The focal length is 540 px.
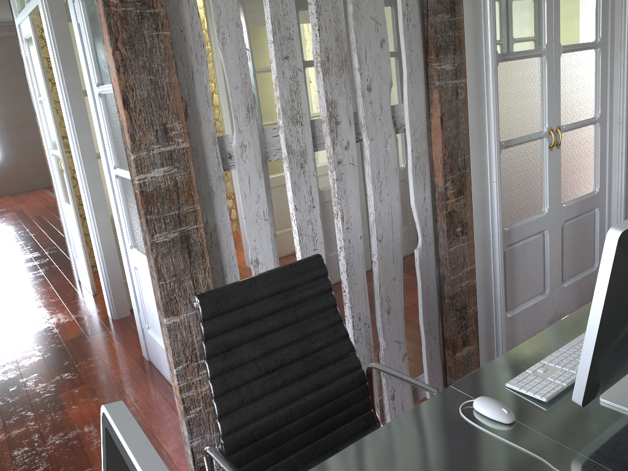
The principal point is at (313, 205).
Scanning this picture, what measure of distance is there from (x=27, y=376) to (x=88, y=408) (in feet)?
2.23

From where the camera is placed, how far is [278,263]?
1.98m

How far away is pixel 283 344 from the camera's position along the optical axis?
1573 mm

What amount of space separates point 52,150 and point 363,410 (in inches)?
148

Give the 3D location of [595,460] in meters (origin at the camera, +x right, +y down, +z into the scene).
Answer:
(0.57, 0.52, 1.11)

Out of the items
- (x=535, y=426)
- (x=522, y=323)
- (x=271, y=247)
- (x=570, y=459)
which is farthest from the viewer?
(x=522, y=323)

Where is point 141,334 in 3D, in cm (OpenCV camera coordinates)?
(-103, 77, 323)

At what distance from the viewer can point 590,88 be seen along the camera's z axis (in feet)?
9.85

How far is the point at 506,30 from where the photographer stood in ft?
8.31

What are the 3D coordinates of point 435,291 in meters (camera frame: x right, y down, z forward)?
(0.55, 0.39, 2.47)

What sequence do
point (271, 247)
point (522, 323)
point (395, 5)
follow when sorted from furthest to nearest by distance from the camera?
point (395, 5) > point (522, 323) > point (271, 247)

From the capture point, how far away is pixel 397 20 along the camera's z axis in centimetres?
409

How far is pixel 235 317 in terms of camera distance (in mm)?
1494

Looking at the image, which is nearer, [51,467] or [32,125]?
[51,467]

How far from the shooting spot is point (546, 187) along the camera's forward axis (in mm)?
2876

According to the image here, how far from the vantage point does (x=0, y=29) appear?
9.56 meters

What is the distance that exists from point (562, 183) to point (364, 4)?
163 centimetres

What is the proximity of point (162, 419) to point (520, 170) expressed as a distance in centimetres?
217

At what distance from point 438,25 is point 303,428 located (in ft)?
5.26

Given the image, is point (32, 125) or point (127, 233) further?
point (32, 125)

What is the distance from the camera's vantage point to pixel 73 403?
2903 mm

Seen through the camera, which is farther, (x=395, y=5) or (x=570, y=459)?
(x=395, y=5)

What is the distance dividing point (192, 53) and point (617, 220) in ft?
9.05
